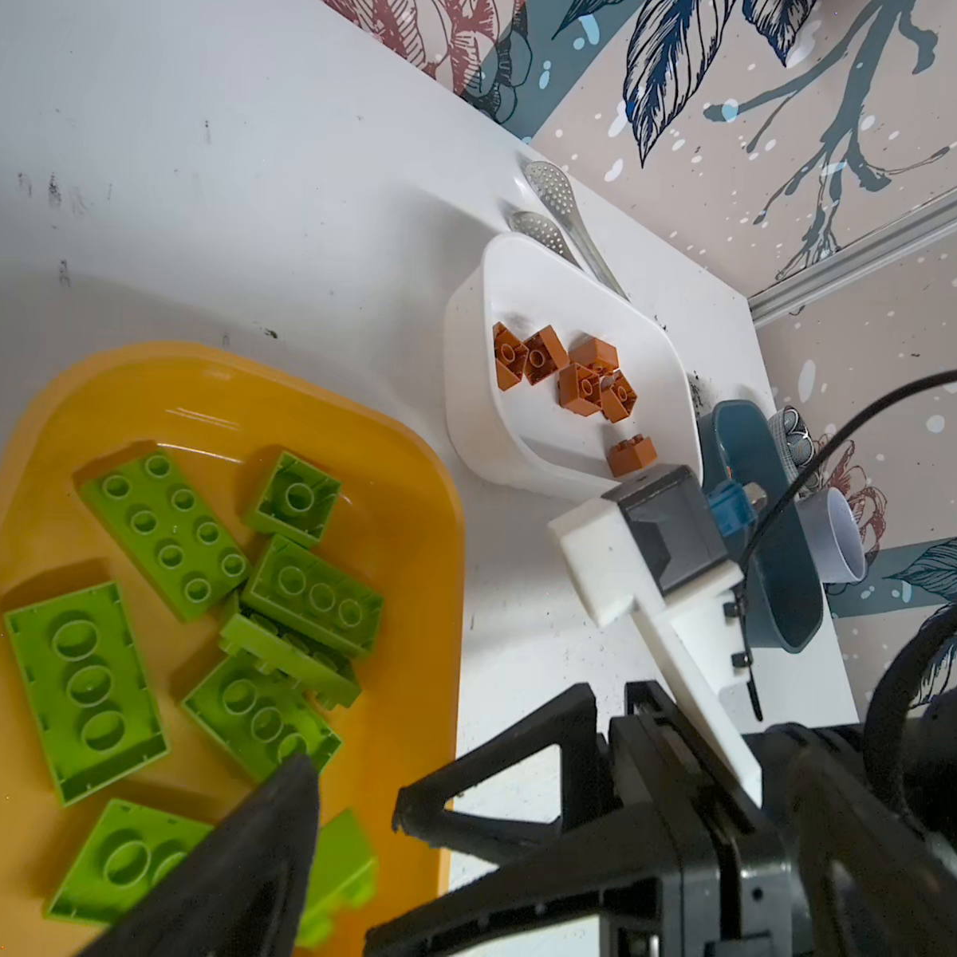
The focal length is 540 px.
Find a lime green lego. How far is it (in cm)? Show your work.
Position in the image: (70, 636)
Endpoints: (59, 596), (115, 779)
Apparent size = √((115 − 59)² + (779 − 596)²) = 191 px
Actual size ≈ 6.4 cm
Depth = focal length × actual size ÷ apparent size = 540 × 6.4 ÷ 191 = 18.1 cm
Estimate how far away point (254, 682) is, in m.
0.230
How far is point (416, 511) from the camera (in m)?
0.278
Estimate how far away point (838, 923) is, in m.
0.081
